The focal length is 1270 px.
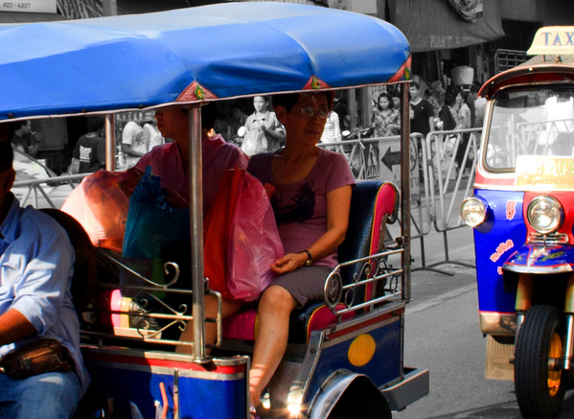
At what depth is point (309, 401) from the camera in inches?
192

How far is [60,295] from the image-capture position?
4.33m

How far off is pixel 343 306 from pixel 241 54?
133 cm

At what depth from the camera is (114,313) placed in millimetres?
4918

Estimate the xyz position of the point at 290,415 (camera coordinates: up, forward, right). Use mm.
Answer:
(-783, 4798, 14)

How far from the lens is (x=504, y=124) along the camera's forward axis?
8200mm

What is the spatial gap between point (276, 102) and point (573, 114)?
114 inches

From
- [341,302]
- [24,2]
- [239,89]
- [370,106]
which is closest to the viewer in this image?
[239,89]

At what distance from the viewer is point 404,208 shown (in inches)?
214

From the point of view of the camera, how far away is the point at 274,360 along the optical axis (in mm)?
4875

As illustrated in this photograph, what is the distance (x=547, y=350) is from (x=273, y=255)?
278cm

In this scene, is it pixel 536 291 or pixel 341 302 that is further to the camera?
pixel 536 291

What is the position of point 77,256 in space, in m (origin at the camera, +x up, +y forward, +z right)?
(-0.18, 4.78, -0.80)

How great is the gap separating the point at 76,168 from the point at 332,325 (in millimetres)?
9463

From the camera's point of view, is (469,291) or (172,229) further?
(469,291)

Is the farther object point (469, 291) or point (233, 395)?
point (469, 291)

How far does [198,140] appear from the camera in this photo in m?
4.40

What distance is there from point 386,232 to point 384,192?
8.6 inches

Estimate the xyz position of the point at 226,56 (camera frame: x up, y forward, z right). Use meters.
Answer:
(0.53, 4.42, -0.21)

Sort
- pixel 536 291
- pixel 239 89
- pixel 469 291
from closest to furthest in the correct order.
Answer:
pixel 239 89
pixel 536 291
pixel 469 291

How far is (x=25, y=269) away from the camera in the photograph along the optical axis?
14.3 ft

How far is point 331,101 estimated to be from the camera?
17.9 ft

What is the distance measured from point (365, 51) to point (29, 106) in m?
1.82
